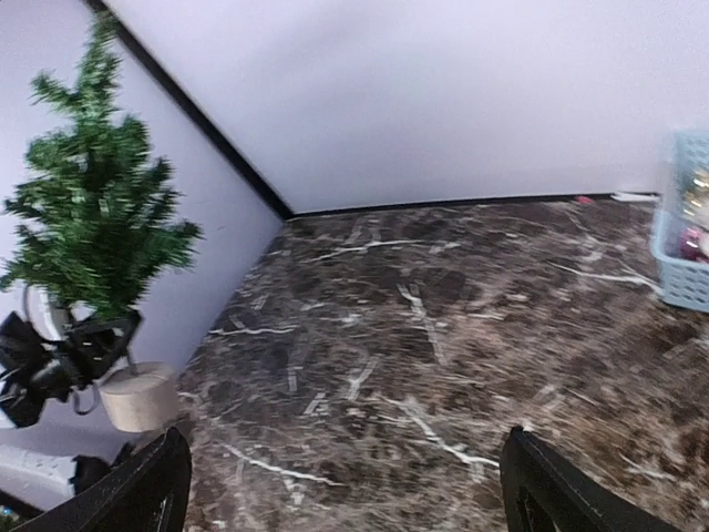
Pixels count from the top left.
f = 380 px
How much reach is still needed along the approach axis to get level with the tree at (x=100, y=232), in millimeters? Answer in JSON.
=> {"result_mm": 235}
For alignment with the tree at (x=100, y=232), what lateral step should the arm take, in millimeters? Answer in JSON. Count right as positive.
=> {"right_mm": -237}
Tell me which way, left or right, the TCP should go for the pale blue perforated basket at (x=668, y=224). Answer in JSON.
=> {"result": "right"}
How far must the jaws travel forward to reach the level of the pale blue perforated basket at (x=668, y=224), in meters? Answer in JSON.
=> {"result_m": 0.212}
